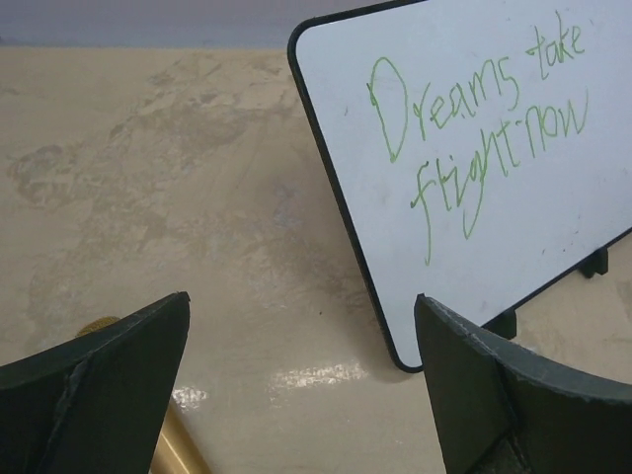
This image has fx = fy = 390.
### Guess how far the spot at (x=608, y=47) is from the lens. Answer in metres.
0.41

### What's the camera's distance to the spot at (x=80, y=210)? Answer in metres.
0.38

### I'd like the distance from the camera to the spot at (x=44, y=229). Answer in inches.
14

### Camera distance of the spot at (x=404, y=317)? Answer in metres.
0.33

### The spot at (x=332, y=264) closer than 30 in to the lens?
yes

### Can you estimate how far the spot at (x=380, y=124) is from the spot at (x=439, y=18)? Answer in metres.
0.11

